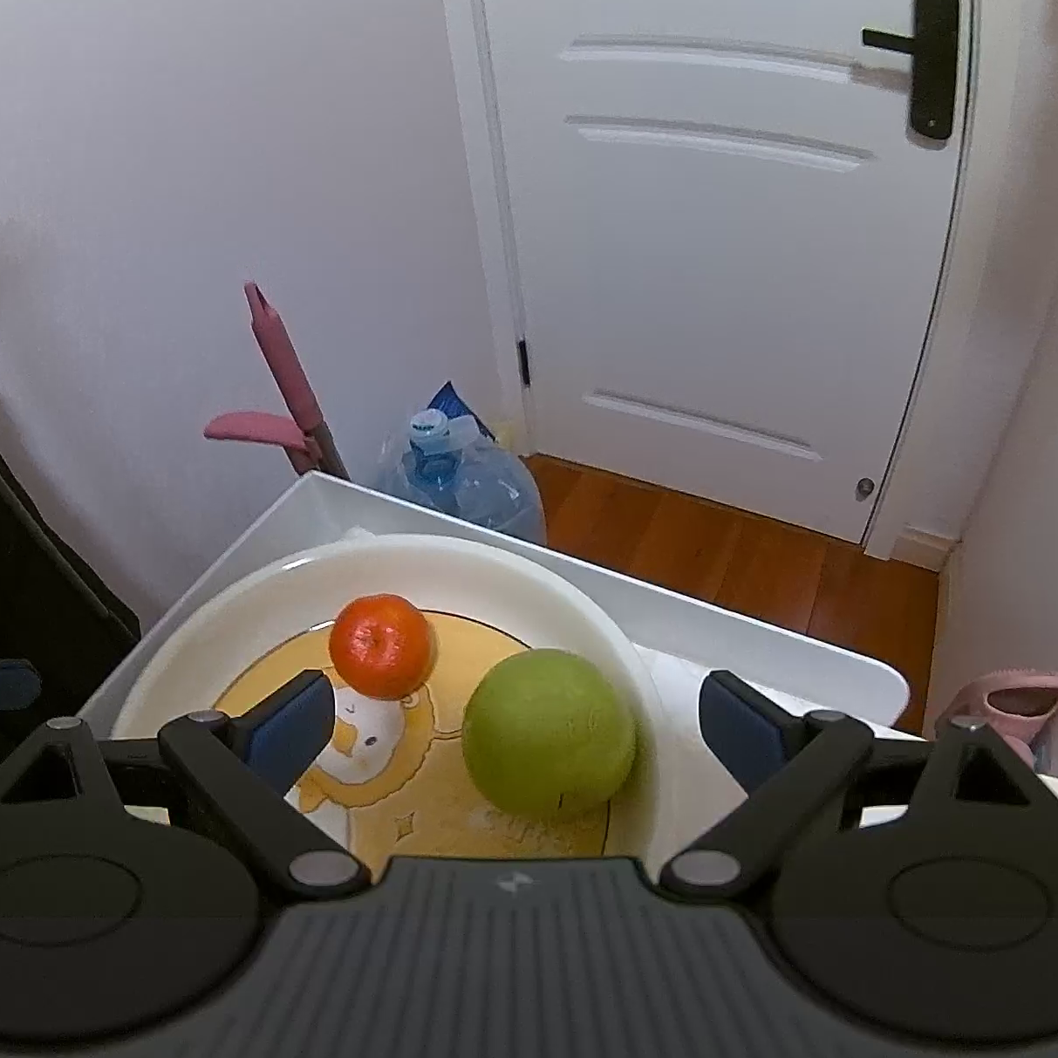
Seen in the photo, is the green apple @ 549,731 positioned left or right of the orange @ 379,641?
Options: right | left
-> right
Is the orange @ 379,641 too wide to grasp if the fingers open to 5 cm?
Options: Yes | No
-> No
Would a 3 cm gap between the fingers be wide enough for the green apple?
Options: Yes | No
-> No
